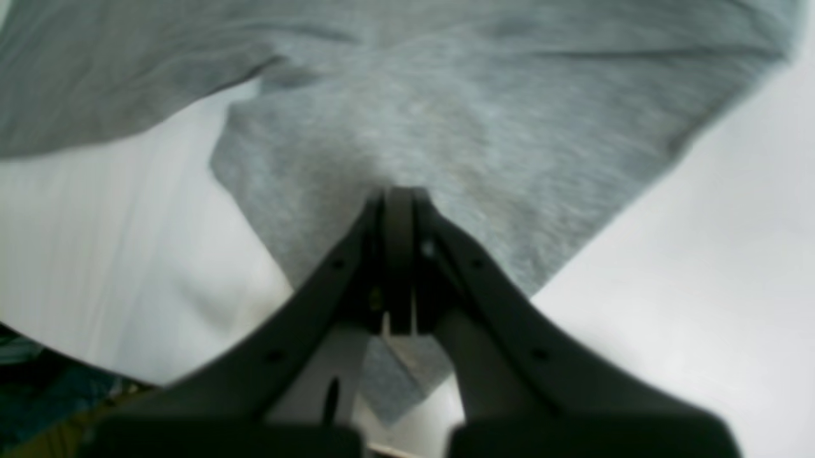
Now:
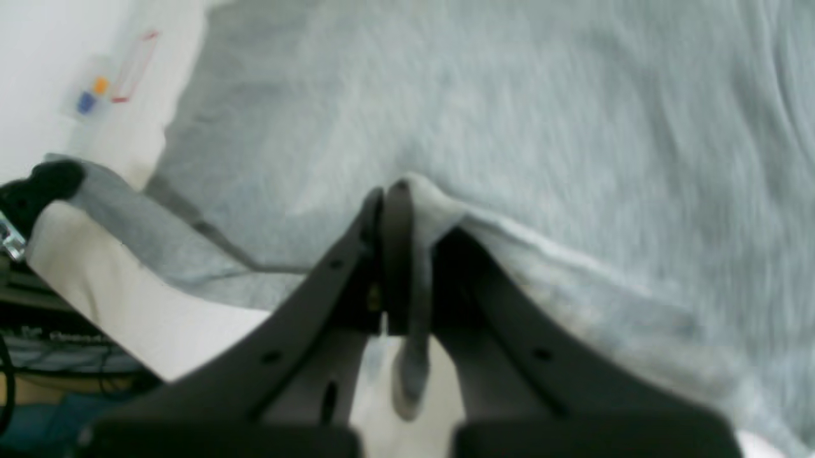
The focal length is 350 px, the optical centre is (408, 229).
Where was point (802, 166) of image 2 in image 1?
out of view
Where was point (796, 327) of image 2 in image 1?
[781, 18]
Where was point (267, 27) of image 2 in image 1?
out of view
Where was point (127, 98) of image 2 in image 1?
out of view
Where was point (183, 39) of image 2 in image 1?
out of view
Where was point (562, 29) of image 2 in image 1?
out of view
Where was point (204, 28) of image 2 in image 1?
out of view
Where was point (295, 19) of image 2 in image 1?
out of view
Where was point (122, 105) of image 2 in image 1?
out of view
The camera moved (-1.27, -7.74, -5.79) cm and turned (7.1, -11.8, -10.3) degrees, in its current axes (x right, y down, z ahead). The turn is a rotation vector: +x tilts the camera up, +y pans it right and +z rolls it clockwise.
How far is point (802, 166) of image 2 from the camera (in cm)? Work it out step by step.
Same point in image 1: out of view, so can't triangulate
Depth ~ 16.3 cm
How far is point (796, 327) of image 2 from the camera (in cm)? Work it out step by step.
Same point in image 1: (781, 18)
Lens distortion: too large to triangulate
Depth ~ 15.2 cm
